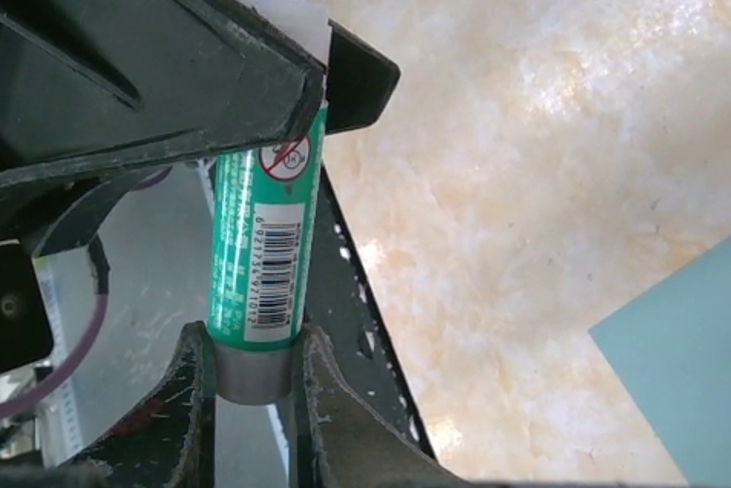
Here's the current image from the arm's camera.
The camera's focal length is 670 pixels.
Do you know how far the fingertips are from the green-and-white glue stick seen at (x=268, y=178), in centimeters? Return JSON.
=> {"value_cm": 4.6}
